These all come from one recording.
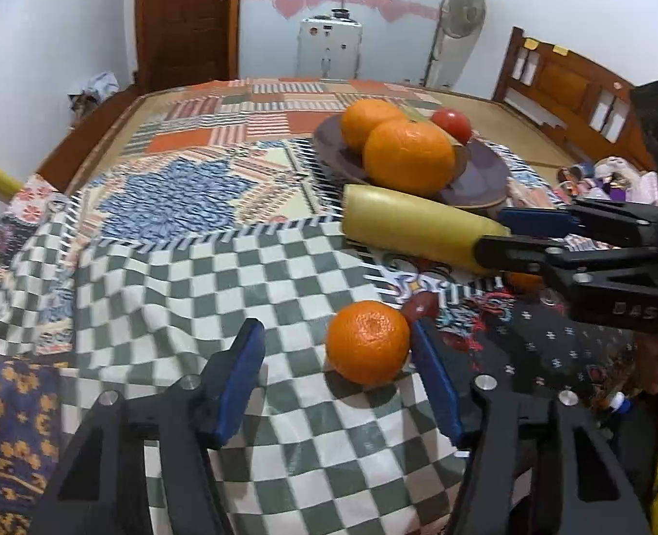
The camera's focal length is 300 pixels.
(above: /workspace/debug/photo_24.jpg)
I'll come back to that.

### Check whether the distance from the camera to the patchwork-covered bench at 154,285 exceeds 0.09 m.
Yes

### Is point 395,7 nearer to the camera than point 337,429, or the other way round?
Point 337,429 is nearer.

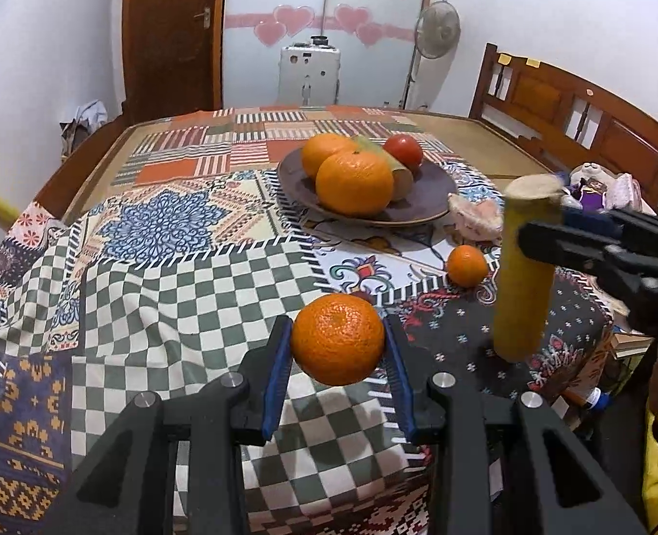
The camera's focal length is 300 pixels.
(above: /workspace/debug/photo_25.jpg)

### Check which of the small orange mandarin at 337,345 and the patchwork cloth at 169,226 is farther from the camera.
the patchwork cloth

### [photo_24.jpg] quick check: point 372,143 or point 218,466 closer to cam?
Point 218,466 is closer to the camera.

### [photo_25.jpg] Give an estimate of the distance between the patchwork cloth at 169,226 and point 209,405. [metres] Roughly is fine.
Straight line: 0.24 m.

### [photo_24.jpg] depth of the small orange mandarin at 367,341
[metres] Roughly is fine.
Roughly 0.11 m from the viewpoint.

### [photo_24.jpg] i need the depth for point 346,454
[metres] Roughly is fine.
Roughly 0.11 m.

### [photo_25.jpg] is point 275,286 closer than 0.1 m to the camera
No

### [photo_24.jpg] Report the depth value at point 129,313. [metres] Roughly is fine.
0.13 m, roughly.

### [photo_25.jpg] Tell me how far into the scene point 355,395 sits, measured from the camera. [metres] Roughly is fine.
The depth is 0.16 m.

